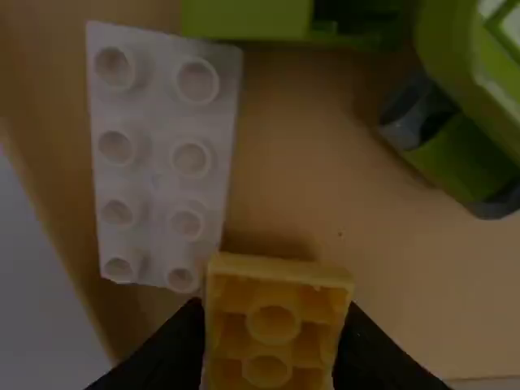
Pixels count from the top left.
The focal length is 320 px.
Q: sideways offset the white block located at (x=159, y=158) vs gripper
A) left 26 mm
B) right 26 mm
A: A
Q: What's the straight-line gap from fingertip to the yellow block located at (x=275, y=322)?
A) 70 mm
B) 43 mm
C) 26 mm
A: C
Q: Based on the wrist camera, what up or down move of the end effector aligns it with the white block located at (x=159, y=158)?
A) down 48 mm
B) up 48 mm
A: B
